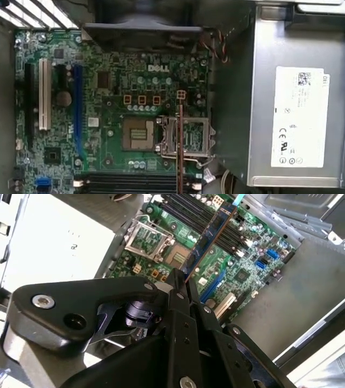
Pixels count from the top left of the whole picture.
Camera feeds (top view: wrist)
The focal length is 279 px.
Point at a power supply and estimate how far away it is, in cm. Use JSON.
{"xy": [296, 116], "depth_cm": 21.7}
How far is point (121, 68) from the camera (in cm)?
35.1
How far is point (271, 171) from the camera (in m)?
0.221
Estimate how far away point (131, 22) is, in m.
0.211
